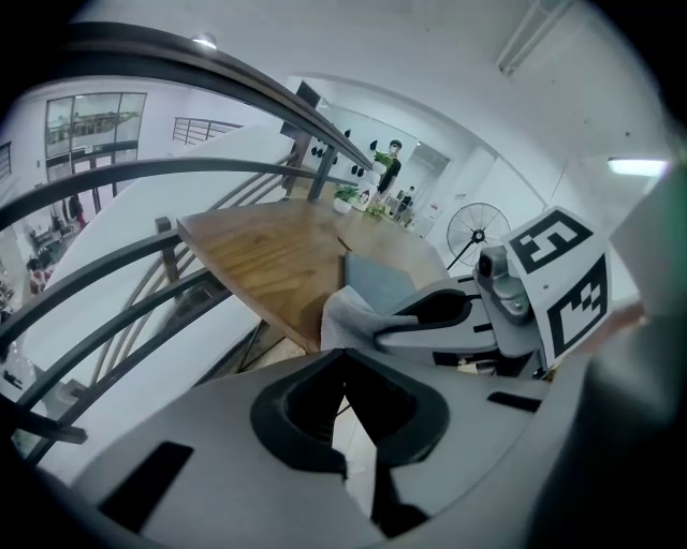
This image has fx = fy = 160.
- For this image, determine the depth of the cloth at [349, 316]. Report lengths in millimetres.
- 150 millimetres.
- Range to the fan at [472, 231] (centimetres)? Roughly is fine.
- Somewhere near 170 centimetres.
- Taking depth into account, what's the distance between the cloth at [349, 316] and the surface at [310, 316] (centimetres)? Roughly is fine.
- I'd say 5 centimetres.
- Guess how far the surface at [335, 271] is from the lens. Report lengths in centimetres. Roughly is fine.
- 26 centimetres.
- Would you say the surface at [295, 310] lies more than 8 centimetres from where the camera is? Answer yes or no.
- yes
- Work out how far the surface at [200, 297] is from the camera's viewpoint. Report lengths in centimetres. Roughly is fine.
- I'd estimate 55 centimetres.
